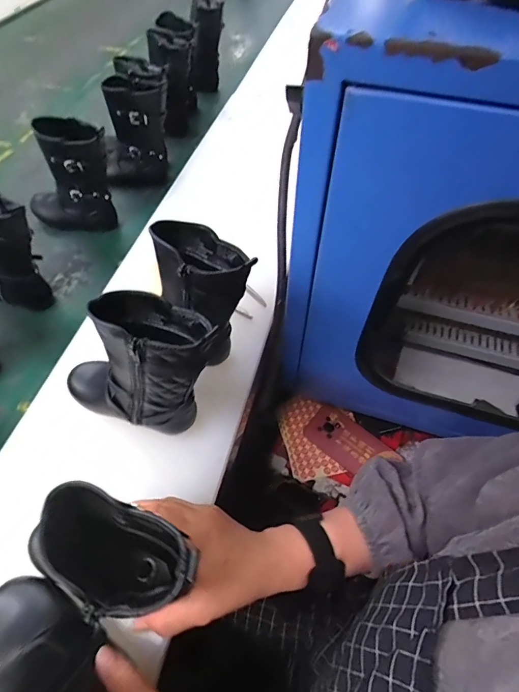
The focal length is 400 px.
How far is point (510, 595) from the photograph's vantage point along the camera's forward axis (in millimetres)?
206

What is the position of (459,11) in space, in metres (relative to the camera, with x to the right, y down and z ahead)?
(0.146, -0.244, 0.289)

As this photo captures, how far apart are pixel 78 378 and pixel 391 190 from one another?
399mm

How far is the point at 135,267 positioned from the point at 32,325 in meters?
0.19

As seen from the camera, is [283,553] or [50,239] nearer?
[283,553]

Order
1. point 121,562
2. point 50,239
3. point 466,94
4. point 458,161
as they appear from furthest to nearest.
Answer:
1. point 50,239
2. point 458,161
3. point 121,562
4. point 466,94

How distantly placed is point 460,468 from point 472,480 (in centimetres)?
3.6

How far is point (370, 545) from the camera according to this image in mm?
359

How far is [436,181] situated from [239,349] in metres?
0.29

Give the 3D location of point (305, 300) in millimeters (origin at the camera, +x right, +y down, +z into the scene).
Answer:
(58, -56, 495)

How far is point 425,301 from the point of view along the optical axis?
0.59 m

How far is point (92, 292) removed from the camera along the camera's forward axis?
2.056 ft

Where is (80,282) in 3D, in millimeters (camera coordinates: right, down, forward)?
(-292, -104, 647)

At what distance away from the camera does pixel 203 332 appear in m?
0.33

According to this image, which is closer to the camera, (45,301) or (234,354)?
(234,354)

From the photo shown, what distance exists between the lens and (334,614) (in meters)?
0.45

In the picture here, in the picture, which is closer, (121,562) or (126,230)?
(121,562)

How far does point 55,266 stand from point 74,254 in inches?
1.50

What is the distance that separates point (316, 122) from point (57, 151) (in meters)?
0.43

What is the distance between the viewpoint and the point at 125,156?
2.452 ft

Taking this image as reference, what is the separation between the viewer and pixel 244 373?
0.52m

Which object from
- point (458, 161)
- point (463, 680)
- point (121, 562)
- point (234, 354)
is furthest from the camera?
point (234, 354)

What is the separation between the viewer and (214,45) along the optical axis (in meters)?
0.97
